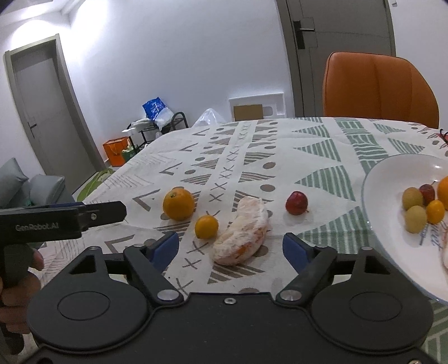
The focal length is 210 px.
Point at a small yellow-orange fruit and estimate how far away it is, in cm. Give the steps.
Position in the image: (206, 227)
Edge pixels: (194, 227), (219, 227)
Span in pixels = 219 − 194 = 25 px
Actual span ≈ 2.5 cm
Distance from the camera = focal length × actual span ÷ span in pixels = 210 × 2.5 ÷ 25 = 21.0 cm
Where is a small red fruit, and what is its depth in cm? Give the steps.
Position in the image: (296, 203)
Edge pixels: (294, 215), (299, 191)
Span in pixels = √((299 − 294)² + (215 − 191)²) = 25 px
Actual span ≈ 2.5 cm
Distance from the camera = focal length × actual span ÷ span in pixels = 210 × 2.5 ÷ 25 = 21.0 cm
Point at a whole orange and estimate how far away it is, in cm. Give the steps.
Position in the image: (178, 204)
Edge pixels: (178, 186), (178, 221)
Span in pixels = 221 − 186 = 35 px
Actual span ≈ 4.1 cm
Distance from the camera = focal length × actual span ÷ span in pixels = 210 × 4.1 ÷ 35 = 24.6 cm
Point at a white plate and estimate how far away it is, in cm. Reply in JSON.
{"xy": [392, 174], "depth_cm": 18.7}
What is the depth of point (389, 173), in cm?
18.7
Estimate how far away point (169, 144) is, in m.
0.481
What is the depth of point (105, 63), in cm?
167.8
